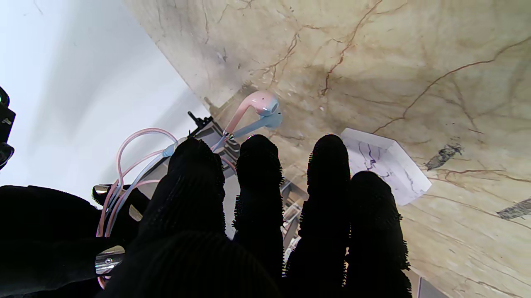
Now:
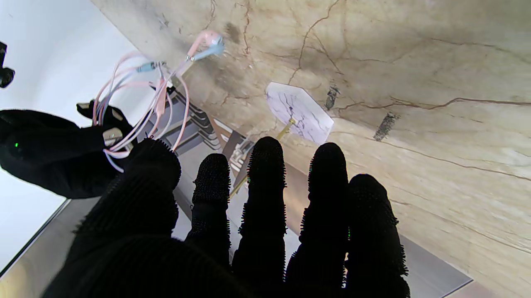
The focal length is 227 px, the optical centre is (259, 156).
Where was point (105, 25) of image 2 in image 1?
[154, 57]
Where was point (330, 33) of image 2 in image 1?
[485, 81]
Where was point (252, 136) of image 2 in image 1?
[290, 175]
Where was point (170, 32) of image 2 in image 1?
[227, 67]
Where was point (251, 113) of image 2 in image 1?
[299, 155]
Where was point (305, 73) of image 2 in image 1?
[410, 124]
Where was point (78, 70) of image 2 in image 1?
[123, 95]
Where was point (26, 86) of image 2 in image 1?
[75, 106]
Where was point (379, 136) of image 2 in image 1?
[509, 214]
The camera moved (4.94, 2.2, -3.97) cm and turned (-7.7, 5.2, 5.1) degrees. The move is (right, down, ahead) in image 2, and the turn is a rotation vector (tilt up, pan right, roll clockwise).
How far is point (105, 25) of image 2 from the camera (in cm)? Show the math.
In image 1: (154, 57)
Lens distortion: small
Without the rotation = (154, 57) rotated by (7.7, -5.2, -5.1) degrees = (108, 24)
Parallax in x = 108 - 105 = 3 px, too small to triangulate
Depth ≈ 122.1 cm
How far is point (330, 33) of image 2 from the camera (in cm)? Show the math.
In image 1: (485, 81)
Lens distortion: small
Without the rotation = (485, 81) rotated by (7.7, -5.2, -5.1) degrees = (450, 34)
Parallax in x = 450 - 330 = 120 px
Pixels from centre = 450 - 259 = 191 px
Depth = (focal length · move right - pixels from centre · move ahead) / parallax = (227 · 4.94 - 191 · (-3.97)) / 120 = (1121.38 - (-758.27)) / 120 = 1879.65 / 120 = 15.7 cm
